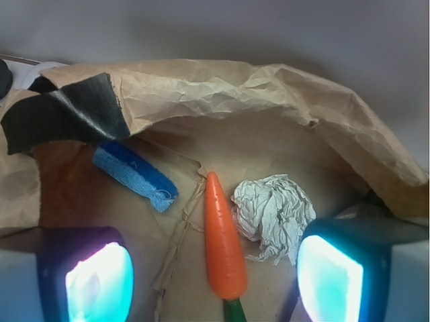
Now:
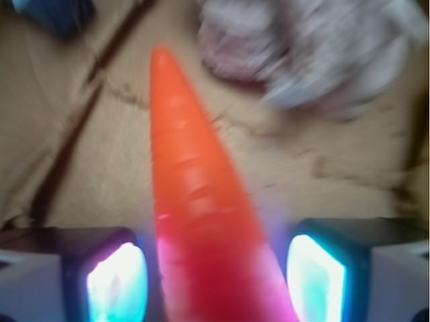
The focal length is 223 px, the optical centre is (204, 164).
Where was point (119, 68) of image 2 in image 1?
[195, 218]
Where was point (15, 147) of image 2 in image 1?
[150, 253]
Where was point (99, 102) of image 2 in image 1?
[187, 233]
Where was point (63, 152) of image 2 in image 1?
[174, 254]
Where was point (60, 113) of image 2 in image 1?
[171, 237]
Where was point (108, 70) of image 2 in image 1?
[190, 219]
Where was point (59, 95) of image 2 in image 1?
[169, 230]
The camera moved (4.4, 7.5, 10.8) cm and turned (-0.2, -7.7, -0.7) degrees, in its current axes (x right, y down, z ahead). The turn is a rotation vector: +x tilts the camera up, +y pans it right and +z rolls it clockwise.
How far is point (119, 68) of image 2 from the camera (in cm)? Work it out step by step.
In image 1: (195, 218)
Lens distortion: small
With the camera's turn undone = (195, 218) rotated by (0.2, 7.7, 0.7) degrees = (224, 217)
Disparity in y = 217 - 68 = 149 px
Pixels from centre = 217 - 164 = 53 px
Depth = (focal length * move down - pixels from centre * move ahead) / disparity = (223 * 7.5 - 53 * 10.8) / 149 = (1672.5 - 572.4) / 149 = 1100.1 / 149 = 7.4 cm
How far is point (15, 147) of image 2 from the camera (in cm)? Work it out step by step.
In image 1: (150, 253)
Lens distortion: too large to triangulate
Depth by eye: about 7.1 cm
